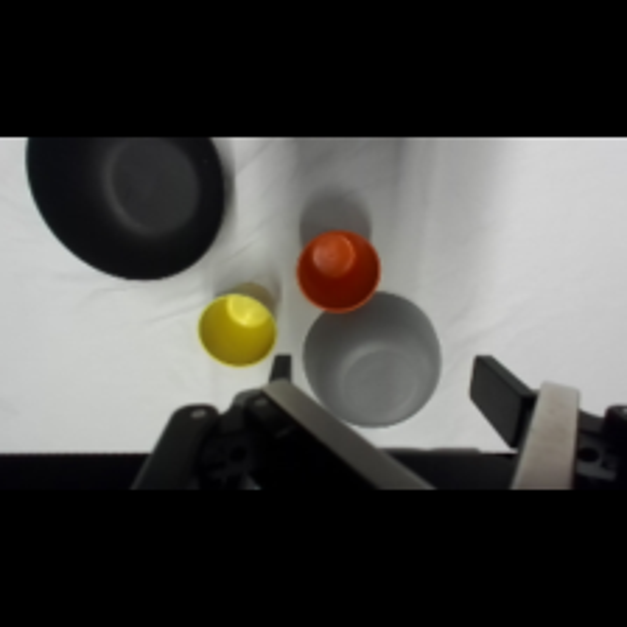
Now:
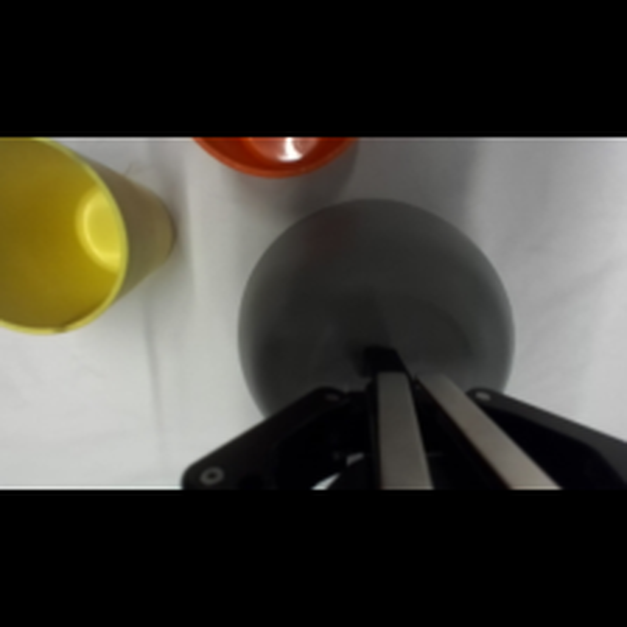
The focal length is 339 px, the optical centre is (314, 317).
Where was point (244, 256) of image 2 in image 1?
[308, 319]
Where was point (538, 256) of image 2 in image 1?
[458, 320]
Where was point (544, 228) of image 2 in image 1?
[461, 306]
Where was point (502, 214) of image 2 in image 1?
[439, 300]
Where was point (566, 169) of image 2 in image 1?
[472, 279]
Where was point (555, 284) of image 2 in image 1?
[467, 333]
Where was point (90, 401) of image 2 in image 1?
[222, 389]
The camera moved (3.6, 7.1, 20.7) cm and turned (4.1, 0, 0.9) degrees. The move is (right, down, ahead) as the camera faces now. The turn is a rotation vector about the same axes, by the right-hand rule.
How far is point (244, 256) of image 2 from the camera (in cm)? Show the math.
In image 1: (308, 319)
Lens distortion: small
Without the rotation = (308, 319) rotated by (-4.1, 0, -0.9) degrees = (308, 343)
Parallax in y = 343 - 256 = 87 px
Pixels from centre = 343 - 317 = 26 px
Depth = (focal length * move down - pixels from centre * move ahead) / parallax = (339 * 7.1 - 26 * 20.7) / 87 = (2406.9 - 538.2) / 87 = 1868.7 / 87 = 21.5 cm
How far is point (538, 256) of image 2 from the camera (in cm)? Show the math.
In image 1: (458, 320)
Lens distortion: small
Without the rotation = (458, 320) rotated by (-4.1, 0, -0.9) degrees = (459, 342)
Parallax in y = 342 - 256 = 86 px
Pixels from centre = 342 - 317 = 25 px
Depth = (focal length * move down - pixels from centre * move ahead) / parallax = (339 * 7.1 - 25 * 20.7) / 86 = (2406.9 - 517.5) / 86 = 1889.4 / 86 = 22.0 cm
